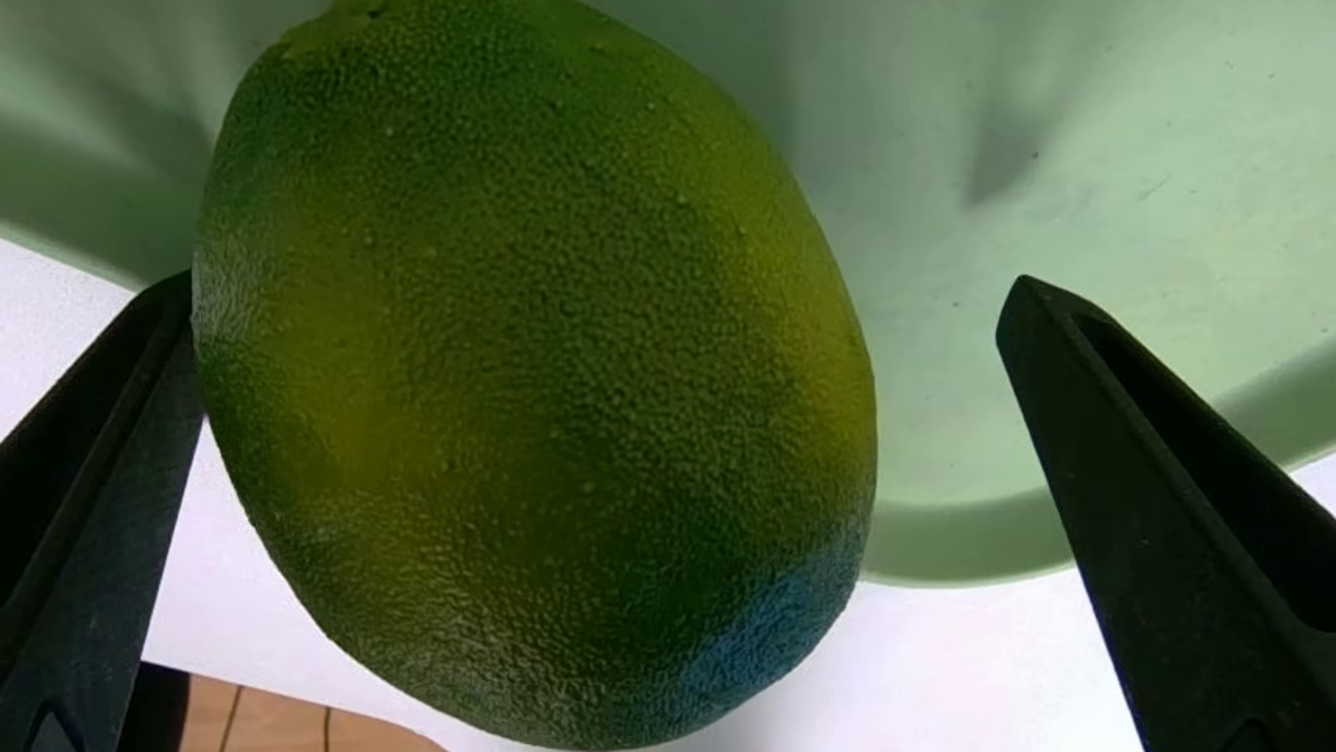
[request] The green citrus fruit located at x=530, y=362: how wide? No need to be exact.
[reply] 0.05m
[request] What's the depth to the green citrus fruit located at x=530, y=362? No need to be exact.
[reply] 0.08m
